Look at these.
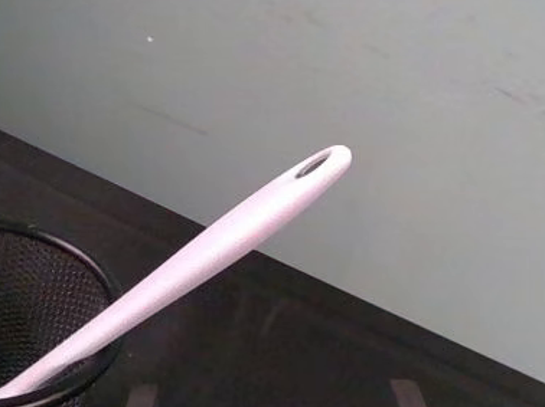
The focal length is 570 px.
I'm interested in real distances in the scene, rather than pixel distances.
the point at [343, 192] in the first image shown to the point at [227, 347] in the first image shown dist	42 cm
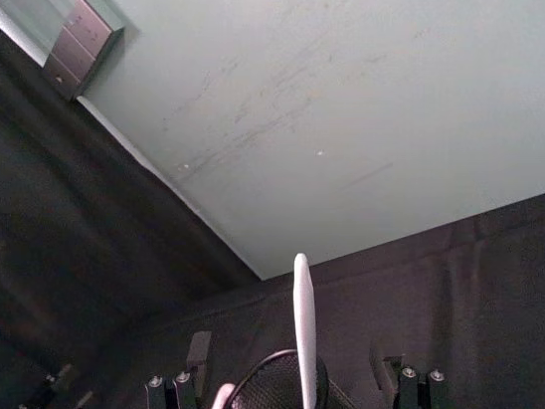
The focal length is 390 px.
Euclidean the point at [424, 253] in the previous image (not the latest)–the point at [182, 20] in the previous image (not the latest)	43 cm
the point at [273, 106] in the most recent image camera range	77 cm
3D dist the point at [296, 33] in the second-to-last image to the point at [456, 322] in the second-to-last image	43 cm
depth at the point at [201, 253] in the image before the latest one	14 cm
